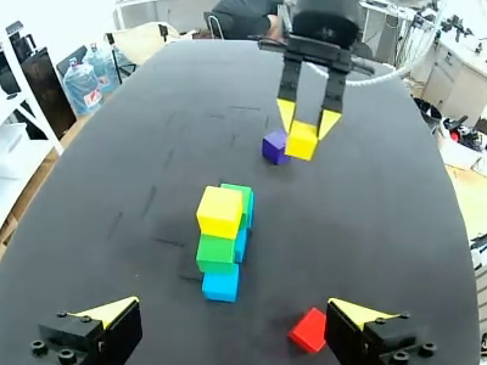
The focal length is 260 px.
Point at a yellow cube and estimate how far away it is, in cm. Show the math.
Location: (218, 214)
Edges: (215, 235), (223, 188)
Apparent size = √((223 − 215)² + (235 − 188)²) = 48 px
Actual size ≈ 3.9 cm
Distance from the camera = focal length × actual size / apparent size = 260 × 3.9 / 48 = 21.1 cm
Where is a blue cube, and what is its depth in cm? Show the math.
Location: (218, 287)
Edges: (204, 280), (238, 283)
Apparent size = √((238 − 204)² + (283 − 280)²) = 34 px
Actual size ≈ 3.1 cm
Distance from the camera = focal length × actual size / apparent size = 260 × 3.1 / 34 = 23.7 cm
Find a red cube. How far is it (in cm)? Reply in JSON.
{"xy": [308, 333], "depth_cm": 19.5}
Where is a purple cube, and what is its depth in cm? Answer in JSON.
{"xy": [273, 149], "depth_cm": 32.7}
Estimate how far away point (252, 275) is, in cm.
25.8
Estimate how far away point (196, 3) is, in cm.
225.8
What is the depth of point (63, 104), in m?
1.574
